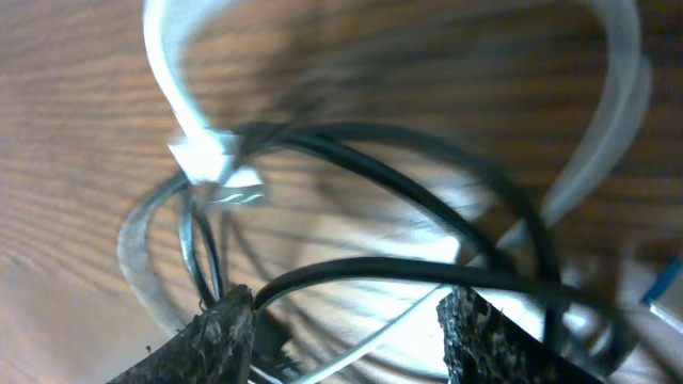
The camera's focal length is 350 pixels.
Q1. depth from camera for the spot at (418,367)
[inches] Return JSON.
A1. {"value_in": 5}

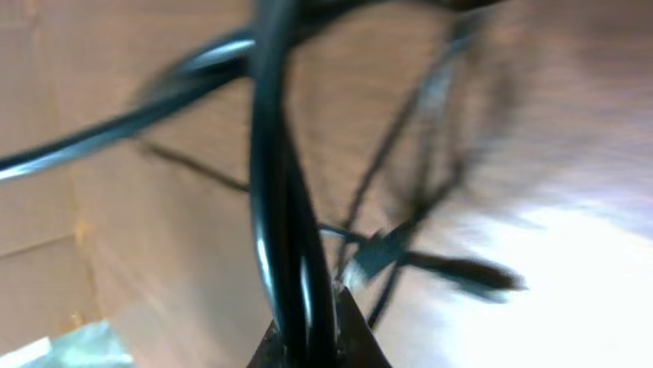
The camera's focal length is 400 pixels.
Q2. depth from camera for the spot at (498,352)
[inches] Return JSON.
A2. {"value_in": 7}

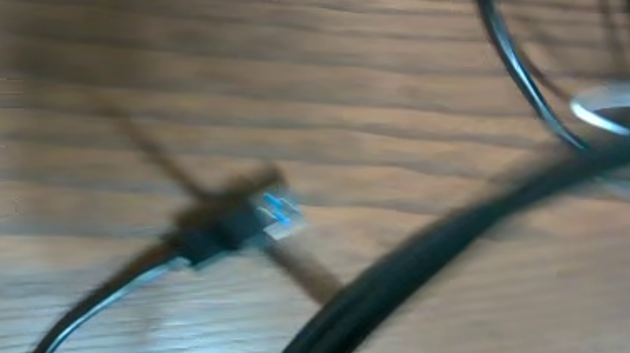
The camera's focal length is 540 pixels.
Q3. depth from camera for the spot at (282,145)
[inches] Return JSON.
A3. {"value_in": 7}

